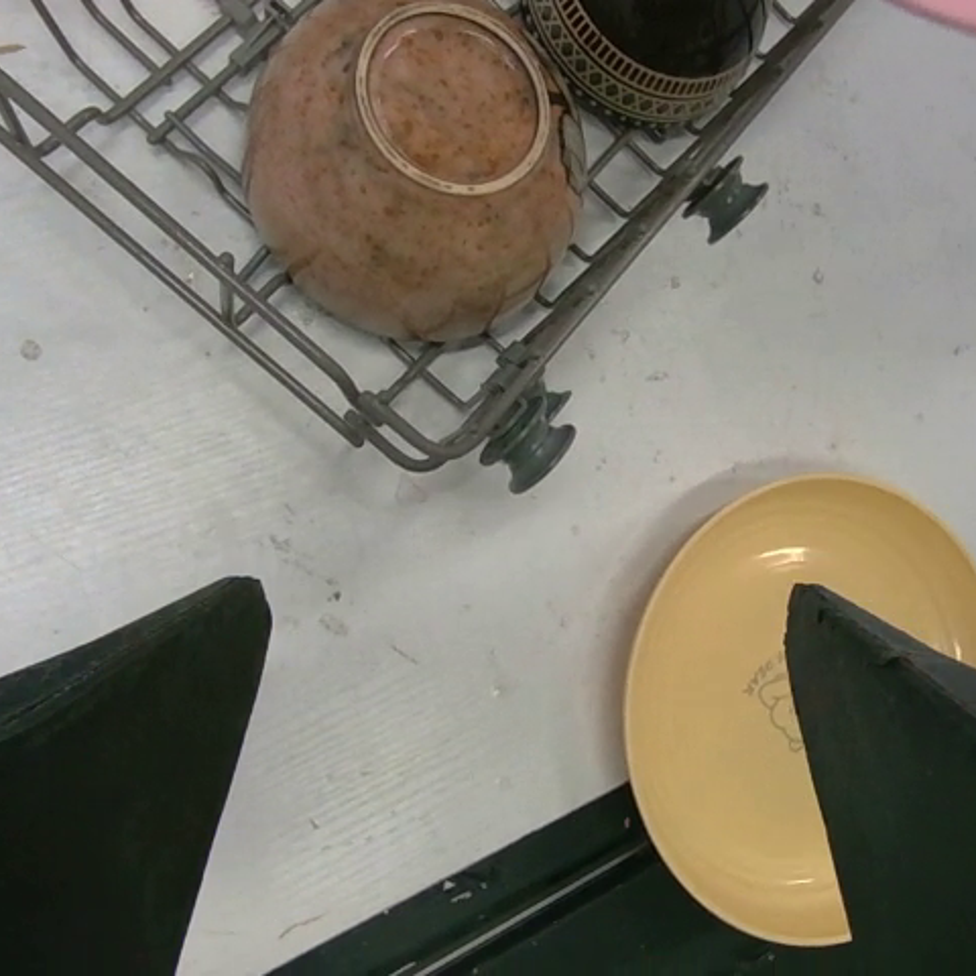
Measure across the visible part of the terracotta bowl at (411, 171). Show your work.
Physical size ≈ 11.7 cm
Opposite edges: (245, 170), (582, 170)
Size in pixels = 582 − 245 = 337 px
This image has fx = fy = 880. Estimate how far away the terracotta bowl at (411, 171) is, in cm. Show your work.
Distance = focal length × physical size / size in pixels = 880 × 11.7 / 337 = 30.6 cm
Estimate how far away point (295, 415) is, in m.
0.34
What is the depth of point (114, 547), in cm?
31.2
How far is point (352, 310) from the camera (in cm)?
31.7
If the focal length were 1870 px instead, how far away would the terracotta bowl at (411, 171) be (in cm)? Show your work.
Distance = focal length × physical size / size in pixels = 1870 × 11.7 / 337 = 64.9 cm
